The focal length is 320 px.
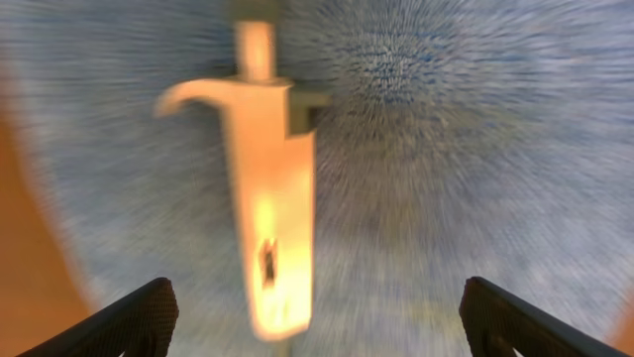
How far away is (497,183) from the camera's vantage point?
0.417 feet

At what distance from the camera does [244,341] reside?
190 mm

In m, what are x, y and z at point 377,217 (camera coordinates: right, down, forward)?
(0.030, 0.017, 0.141)

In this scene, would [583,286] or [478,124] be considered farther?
[583,286]

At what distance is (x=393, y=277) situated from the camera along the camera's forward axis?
6.07 inches

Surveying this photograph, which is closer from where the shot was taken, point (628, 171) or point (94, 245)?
point (628, 171)

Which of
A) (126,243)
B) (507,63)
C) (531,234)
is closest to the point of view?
(507,63)

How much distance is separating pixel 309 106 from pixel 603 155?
11.0cm

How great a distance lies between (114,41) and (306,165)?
0.291ft

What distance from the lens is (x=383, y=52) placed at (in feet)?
0.369

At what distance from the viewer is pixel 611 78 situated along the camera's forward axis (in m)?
0.106

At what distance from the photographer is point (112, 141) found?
0.470ft

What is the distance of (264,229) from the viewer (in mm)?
130

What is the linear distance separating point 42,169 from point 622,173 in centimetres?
25.1

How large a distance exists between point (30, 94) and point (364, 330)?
0.195 m

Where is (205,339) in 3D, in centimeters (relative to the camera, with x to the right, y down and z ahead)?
(-6.3, 9.7, 19.4)

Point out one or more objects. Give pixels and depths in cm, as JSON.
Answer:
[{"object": "pipette", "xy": [269, 198], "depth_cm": 12.4}, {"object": "cloth", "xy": [475, 149], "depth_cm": 12.2}]

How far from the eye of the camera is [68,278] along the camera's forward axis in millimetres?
188
